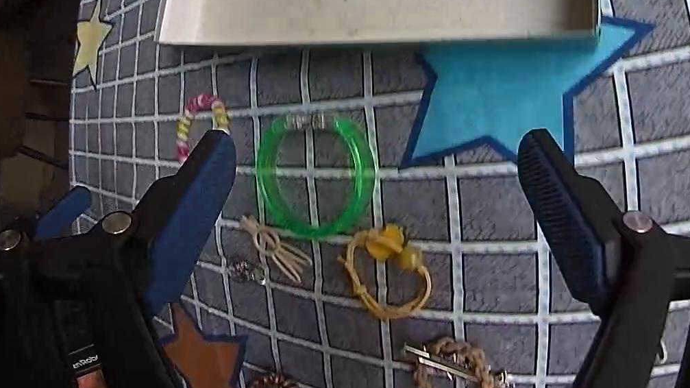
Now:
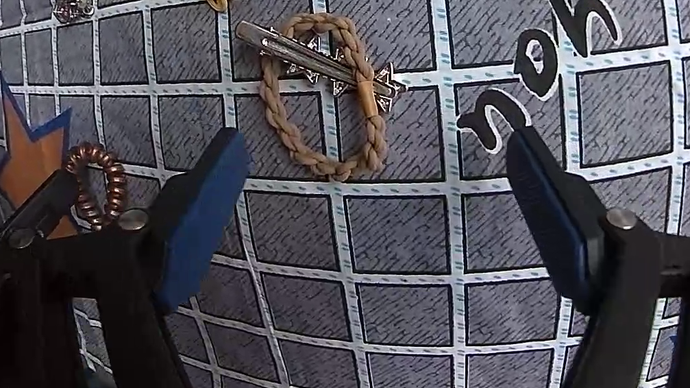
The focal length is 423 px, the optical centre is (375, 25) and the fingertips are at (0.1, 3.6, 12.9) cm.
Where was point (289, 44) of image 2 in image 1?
[437, 361]
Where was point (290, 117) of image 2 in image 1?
out of view
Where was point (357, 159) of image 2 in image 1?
out of view
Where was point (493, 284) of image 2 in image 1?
out of view
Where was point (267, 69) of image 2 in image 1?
[420, 367]
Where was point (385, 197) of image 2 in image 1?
out of view
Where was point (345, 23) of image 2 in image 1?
[477, 353]
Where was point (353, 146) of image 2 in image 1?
out of view
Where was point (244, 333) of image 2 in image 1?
out of view
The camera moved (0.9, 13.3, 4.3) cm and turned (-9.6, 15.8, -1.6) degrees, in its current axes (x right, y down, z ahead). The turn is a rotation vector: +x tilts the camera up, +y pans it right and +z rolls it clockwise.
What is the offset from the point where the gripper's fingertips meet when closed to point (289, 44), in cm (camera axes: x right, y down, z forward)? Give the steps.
In image 1: (437, 361)
Lens distortion: too large to triangulate
Depth ≈ 14.8 cm
Right of the camera = (x - centre x) · depth / focal length = (289 - 375) · 14.8 / 423 = -3.0 cm
Down from the camera = (y - centre y) · depth / focal length = (44 - 25) · 14.8 / 423 = 0.7 cm
Offset = (right, down, depth) - fingertips = (-3.0, 0.7, 14.8) - (0.1, 3.6, 12.9) = (-3.1, -2.9, 1.9) cm
Between the fingers? no
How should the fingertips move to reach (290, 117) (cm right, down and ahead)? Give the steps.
In image 1: out of view, so can't triangulate
Depth ≈ 15.6 cm
Right of the camera = (x - centre x) · depth / focal length = (290 - 375) · 15.6 / 423 = -3.1 cm
Down from the camera = (y - centre y) · depth / focal length = (117 - 25) · 15.6 / 423 = 3.4 cm
Offset = (right, down, depth) - fingertips = (-3.1, 3.4, 15.6) - (0.1, 3.6, 12.9) = (-3.2, -0.2, 2.7) cm
Between the fingers? no
